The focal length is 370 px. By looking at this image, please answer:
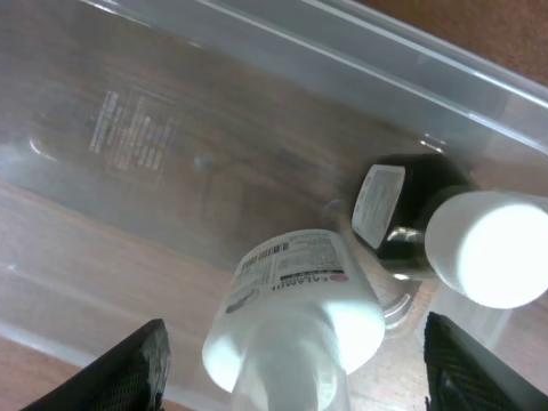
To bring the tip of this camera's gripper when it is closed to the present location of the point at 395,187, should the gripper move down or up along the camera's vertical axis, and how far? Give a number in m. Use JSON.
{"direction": "up", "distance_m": 0.042}

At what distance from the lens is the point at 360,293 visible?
0.129 metres

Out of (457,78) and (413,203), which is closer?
(413,203)

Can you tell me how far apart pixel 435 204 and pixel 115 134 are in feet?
0.560

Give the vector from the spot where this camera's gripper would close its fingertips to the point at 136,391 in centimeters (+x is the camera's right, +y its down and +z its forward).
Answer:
(-3.1, 0.4, -1.7)

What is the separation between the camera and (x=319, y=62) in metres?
0.201

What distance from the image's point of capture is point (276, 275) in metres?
0.145

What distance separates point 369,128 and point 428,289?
3.96 inches

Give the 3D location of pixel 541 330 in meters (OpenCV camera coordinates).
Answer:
(0.161, 0.075, 0.217)

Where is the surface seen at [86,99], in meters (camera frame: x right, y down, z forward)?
(-0.105, -0.059, 0.207)

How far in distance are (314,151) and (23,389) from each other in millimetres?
232

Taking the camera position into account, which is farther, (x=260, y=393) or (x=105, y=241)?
(x=105, y=241)

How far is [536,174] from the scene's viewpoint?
0.673 feet

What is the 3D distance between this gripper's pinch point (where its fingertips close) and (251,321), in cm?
2.9

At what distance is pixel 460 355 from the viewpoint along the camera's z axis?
74 mm

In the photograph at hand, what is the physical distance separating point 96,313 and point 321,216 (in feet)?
0.482

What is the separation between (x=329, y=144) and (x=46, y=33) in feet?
0.547

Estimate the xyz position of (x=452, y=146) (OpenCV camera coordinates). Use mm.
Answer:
(100, -33, 204)

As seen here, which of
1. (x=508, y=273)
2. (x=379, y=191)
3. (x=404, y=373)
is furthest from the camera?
(x=404, y=373)

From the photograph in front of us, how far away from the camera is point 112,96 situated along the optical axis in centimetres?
20.7

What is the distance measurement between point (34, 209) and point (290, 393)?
19.5 cm

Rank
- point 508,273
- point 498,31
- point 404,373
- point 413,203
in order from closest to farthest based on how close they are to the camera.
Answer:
point 508,273 < point 413,203 < point 498,31 < point 404,373

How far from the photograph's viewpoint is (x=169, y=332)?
0.737 ft

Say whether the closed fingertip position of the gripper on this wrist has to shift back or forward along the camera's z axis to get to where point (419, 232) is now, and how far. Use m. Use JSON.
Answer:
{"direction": "forward", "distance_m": 0.044}

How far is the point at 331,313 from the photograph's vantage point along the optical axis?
4.85 inches

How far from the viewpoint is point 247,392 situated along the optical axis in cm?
9.8

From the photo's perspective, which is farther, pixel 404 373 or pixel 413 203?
pixel 404 373
